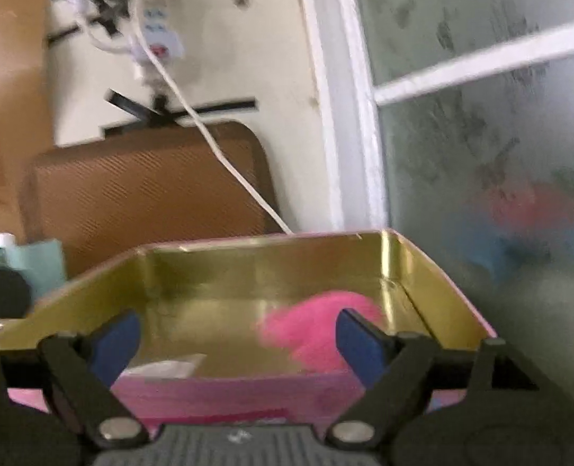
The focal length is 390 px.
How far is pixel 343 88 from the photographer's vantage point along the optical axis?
57.3 cm

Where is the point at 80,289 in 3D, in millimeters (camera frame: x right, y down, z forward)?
(-191, 55, 330)

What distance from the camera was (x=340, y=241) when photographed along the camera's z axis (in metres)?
0.448

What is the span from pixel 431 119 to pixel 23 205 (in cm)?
57.0

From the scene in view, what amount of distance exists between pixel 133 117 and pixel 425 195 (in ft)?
1.394

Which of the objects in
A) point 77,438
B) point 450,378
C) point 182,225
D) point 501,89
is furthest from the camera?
point 182,225

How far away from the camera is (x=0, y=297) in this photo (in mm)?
106

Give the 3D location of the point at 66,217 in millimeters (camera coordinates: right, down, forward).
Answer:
(-310, -21, 496)

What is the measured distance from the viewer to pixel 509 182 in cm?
34.0

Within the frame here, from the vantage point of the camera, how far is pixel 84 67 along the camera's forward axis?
501 millimetres

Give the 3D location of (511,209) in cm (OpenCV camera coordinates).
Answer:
(22.5, -2.0, 34.7)

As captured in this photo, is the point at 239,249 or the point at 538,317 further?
the point at 239,249

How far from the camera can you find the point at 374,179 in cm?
58.0

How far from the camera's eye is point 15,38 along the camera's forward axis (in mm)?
437

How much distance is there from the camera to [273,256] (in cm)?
45.8

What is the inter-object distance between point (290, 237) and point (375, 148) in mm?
209

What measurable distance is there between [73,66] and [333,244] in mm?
459

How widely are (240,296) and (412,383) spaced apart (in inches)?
15.90

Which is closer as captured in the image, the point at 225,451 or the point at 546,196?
the point at 225,451

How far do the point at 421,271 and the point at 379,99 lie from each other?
31.1cm

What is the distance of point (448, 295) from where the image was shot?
22.6cm

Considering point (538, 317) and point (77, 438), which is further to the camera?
point (538, 317)

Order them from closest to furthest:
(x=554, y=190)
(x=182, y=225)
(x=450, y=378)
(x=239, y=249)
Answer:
1. (x=450, y=378)
2. (x=554, y=190)
3. (x=239, y=249)
4. (x=182, y=225)
